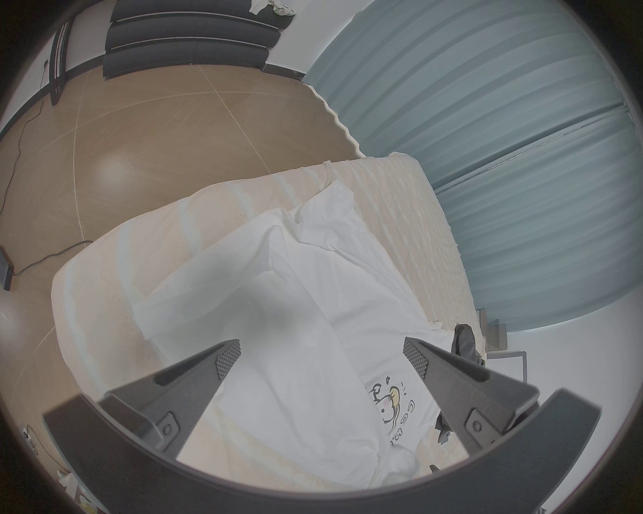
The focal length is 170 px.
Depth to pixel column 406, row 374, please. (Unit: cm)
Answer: 31 cm
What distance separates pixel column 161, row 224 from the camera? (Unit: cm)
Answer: 14 cm
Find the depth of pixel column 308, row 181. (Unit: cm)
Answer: 30 cm
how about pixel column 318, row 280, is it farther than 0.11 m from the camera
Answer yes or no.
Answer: yes
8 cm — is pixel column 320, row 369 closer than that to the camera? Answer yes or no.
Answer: no
